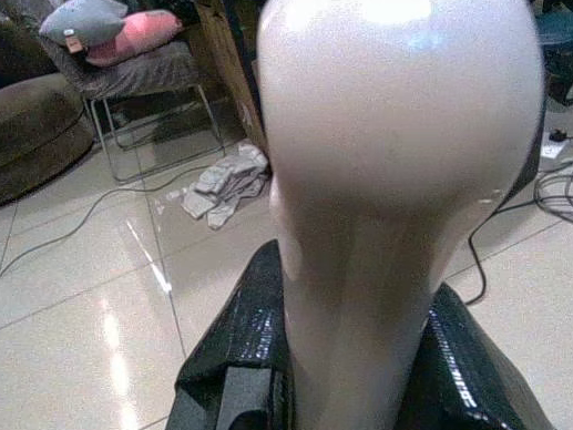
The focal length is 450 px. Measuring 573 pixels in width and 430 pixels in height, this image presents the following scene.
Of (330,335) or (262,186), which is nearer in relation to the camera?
(330,335)

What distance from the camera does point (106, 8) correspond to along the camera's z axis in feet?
4.676

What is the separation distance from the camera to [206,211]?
1334 millimetres

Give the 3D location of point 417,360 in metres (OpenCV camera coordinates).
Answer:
(0.019, 0.021, 0.064)

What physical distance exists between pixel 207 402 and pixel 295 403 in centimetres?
1.7

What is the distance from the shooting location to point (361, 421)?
6.8 cm

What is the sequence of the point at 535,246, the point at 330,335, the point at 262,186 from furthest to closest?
1. the point at 262,186
2. the point at 535,246
3. the point at 330,335

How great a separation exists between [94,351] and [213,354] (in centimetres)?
108.4

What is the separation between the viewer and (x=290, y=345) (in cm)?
6.4

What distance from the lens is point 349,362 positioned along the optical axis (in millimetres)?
60

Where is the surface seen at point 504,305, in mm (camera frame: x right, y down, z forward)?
(420, 174, 848)

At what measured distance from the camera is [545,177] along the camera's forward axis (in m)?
1.081

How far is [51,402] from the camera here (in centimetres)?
93.5

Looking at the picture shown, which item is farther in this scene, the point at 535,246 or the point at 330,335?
the point at 535,246

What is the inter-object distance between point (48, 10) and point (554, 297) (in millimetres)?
1616

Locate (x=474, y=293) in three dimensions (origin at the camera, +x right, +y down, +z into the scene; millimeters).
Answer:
(376, 157, 884)

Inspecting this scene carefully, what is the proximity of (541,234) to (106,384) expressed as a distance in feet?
3.209

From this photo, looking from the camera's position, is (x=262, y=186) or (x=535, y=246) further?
(x=262, y=186)

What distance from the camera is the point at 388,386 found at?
0.208 ft

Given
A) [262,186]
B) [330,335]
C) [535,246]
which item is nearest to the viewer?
[330,335]

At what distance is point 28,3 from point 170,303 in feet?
3.298

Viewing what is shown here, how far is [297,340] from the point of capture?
0.206 feet

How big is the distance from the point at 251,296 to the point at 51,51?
62.15 inches
